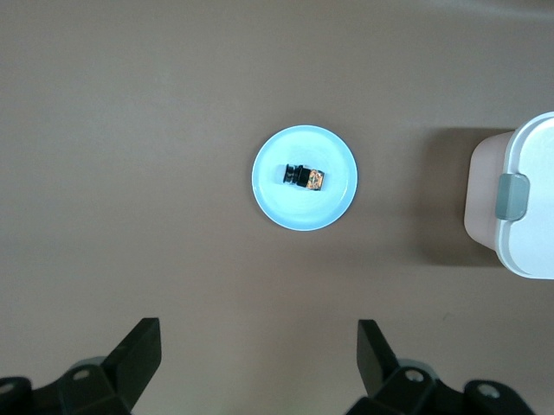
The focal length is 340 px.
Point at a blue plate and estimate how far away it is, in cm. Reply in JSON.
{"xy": [333, 207], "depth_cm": 60.9}
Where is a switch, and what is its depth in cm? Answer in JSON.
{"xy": [304, 176], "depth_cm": 57.8}
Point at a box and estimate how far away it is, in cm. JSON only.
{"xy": [530, 233], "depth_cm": 47.2}
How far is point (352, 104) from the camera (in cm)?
59.4
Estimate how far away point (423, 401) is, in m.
0.09
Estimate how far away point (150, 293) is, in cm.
63.6
